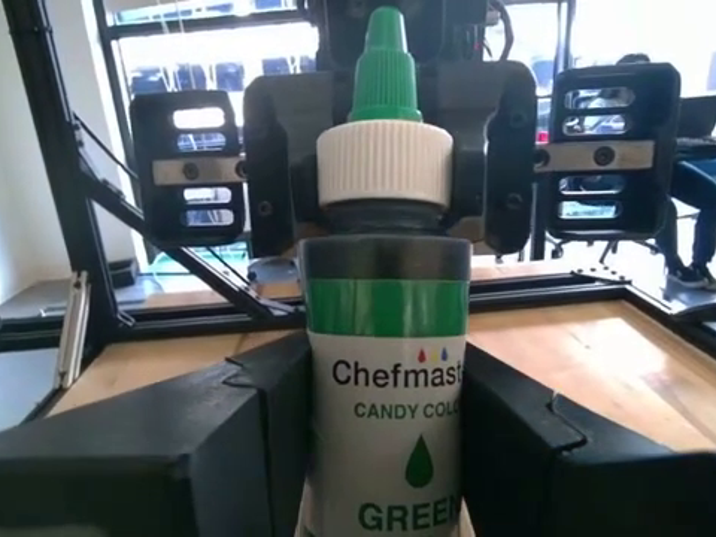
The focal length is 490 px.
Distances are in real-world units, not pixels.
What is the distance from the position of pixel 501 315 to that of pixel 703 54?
140.93 inches

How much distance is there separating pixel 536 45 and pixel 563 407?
3.829 meters

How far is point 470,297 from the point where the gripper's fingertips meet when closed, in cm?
60.9

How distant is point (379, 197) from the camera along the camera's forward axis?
0.092 metres

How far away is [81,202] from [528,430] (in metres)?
0.649

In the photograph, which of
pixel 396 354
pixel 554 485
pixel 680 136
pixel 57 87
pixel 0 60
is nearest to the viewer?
pixel 554 485

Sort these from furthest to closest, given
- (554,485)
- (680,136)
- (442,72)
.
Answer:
(680,136), (442,72), (554,485)

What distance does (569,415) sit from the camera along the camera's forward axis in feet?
0.225

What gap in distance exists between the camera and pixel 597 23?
3.263m

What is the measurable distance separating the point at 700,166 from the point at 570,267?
8.321 feet

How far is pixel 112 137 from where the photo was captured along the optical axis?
3.153 m

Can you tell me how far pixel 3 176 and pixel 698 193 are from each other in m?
4.293

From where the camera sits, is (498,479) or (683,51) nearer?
(498,479)

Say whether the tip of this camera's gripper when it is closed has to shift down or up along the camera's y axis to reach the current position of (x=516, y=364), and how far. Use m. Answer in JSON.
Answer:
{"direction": "down", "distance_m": 0.090}

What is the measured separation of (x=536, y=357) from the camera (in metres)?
0.564

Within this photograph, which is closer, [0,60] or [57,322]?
[57,322]

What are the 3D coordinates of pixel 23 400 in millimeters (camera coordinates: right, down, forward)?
(-387, 152, 536)

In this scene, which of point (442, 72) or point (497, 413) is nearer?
point (497, 413)

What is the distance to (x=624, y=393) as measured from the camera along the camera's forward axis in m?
0.491

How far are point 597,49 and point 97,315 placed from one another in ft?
11.974

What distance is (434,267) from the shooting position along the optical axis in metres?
0.087

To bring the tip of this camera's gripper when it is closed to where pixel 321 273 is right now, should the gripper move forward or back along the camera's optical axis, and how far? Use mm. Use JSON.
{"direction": "back", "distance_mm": 19}

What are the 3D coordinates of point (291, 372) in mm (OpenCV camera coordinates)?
(-11, 17, 80)

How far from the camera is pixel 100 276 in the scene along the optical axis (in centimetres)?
62.0

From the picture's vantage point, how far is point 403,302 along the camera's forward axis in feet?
0.282

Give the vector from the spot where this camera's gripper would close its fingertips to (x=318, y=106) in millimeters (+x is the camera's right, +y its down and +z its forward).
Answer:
(-18, -71, 48)

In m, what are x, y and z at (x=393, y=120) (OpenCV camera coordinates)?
(0.007, -0.029, 0.096)
